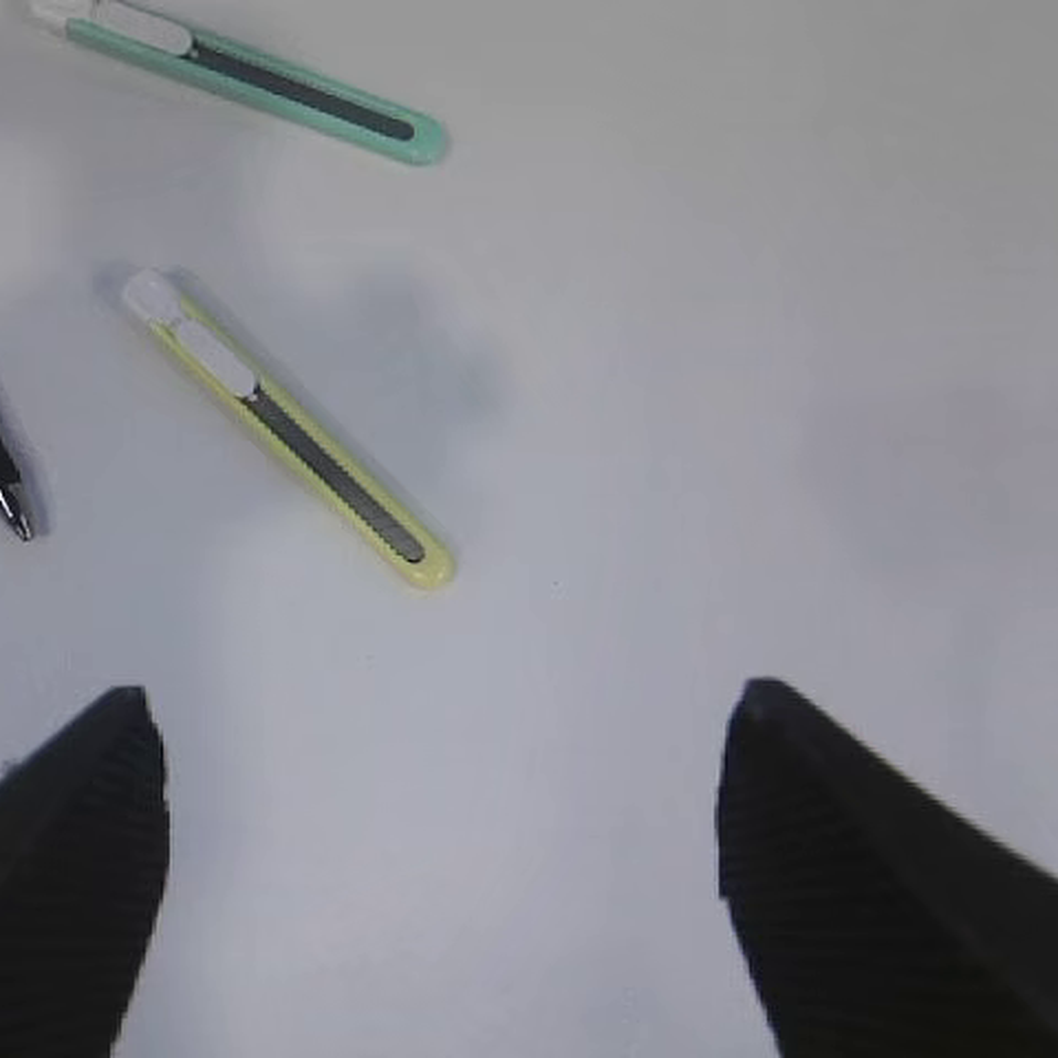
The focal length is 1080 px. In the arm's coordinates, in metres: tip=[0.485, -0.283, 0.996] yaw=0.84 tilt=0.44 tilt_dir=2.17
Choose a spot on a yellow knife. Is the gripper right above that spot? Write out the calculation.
Yellow knife: pixel (294, 430)
Spot straight below the gripper: (347, 570)
Gap right in the image: about -0.015 m
Gap up in the image: about 0.043 m
Image right, in the arm's axes = (cos(yaw), sin(yaw)) = (cos(0.84), sin(0.84)) = (0.667, 0.745)
Image up, in the arm's axes = (-sin(yaw), cos(yaw)) = (-0.745, 0.667)
Move = gap right * image right + gap up * image up = -0.015 * (0.667, 0.745) + 0.043 * (-0.745, 0.667) = (-0.042, 0.018) m
Target = tip + move = (0.485, -0.283) + (-0.042, 0.018) = (0.443, -0.265) m
Distance to move = sqrt((-0.042)^2 + 0.018^2) = 0.046 m
Lined up (within 0.02 m)? 0.046 >= 0.02, so no
